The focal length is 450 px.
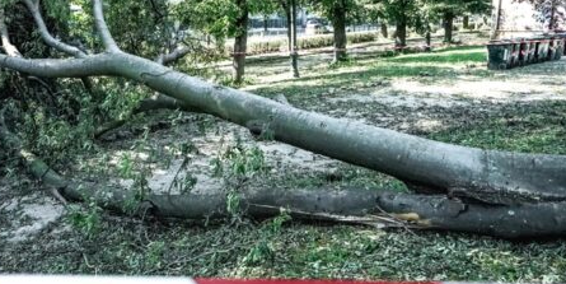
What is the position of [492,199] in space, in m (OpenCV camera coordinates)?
(1.34, 0.36, 3.11)

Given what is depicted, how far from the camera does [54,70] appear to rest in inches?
184

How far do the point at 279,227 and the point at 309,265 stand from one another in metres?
0.40

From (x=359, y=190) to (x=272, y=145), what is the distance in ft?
11.1

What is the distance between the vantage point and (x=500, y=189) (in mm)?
3090

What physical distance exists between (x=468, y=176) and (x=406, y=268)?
73 cm

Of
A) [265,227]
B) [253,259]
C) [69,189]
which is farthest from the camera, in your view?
[69,189]

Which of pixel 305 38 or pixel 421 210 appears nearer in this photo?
pixel 421 210

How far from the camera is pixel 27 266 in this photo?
366cm

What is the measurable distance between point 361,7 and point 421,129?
49.6 feet

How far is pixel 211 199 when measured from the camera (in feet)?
12.7

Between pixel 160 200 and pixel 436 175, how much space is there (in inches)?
91.1

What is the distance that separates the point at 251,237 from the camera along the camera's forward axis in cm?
356

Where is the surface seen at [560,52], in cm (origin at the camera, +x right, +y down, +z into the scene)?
(1010, -333, 1763)

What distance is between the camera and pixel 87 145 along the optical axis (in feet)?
17.4

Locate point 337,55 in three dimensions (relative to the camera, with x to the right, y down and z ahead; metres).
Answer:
(2.43, -3.97, 20.73)

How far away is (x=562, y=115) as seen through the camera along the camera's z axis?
771cm

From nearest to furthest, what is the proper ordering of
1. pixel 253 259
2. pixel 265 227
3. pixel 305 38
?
pixel 253 259 < pixel 265 227 < pixel 305 38

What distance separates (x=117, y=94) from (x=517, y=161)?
4333 mm

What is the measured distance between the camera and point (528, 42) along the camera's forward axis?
51.4 ft

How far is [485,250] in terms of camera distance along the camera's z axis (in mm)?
3093

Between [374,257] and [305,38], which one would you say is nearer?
[374,257]
